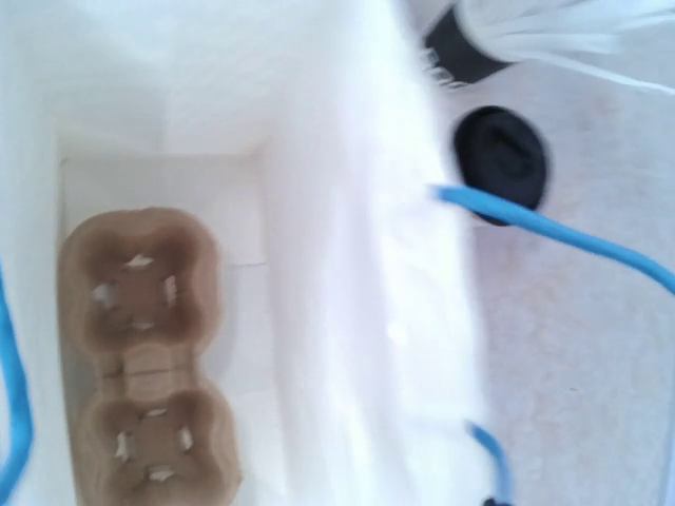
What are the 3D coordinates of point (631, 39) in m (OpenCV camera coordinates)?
(0.393, -0.282, 0.626)

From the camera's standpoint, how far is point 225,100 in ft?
0.999

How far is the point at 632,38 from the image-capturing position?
62.7 centimetres

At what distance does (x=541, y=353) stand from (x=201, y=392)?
33.1cm

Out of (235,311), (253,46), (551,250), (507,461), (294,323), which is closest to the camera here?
(253,46)

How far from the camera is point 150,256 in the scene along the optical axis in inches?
14.88

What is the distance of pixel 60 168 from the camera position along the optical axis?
0.370 m

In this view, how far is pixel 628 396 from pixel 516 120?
0.359 meters

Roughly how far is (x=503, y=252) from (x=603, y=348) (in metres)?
0.164

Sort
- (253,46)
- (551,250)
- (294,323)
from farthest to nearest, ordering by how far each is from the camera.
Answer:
(551,250) > (294,323) > (253,46)

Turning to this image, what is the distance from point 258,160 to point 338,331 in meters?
0.202

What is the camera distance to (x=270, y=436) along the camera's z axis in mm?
403

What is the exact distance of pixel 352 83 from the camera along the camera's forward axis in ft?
0.706

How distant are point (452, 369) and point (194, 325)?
0.233 metres

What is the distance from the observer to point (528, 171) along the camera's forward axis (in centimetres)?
37.0

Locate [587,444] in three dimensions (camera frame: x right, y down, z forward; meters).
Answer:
(0.265, 0.198, 0.509)

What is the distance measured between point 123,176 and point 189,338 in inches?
5.39

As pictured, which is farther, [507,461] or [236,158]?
[507,461]

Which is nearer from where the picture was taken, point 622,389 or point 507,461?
point 507,461

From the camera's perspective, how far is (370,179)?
0.209 m

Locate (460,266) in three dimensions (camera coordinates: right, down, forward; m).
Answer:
(0.039, 0.004, 0.160)

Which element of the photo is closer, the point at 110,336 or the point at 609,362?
the point at 110,336

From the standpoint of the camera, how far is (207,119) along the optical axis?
1.088ft
